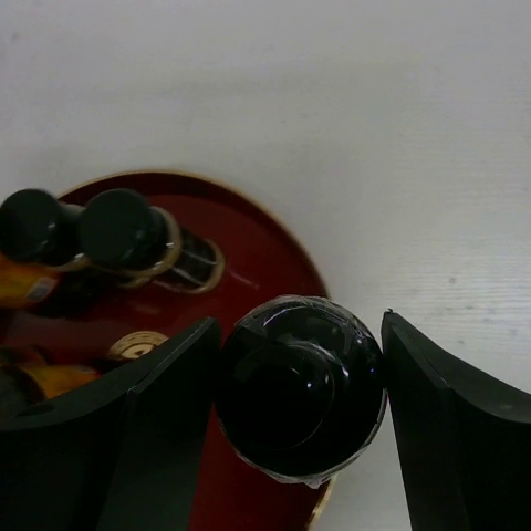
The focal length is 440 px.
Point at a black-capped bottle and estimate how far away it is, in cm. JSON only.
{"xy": [302, 395], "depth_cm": 10.5}
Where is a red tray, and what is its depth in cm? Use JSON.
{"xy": [238, 498], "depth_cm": 28.3}
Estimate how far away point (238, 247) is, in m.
0.318
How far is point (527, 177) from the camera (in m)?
0.295
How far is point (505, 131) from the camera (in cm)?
30.4
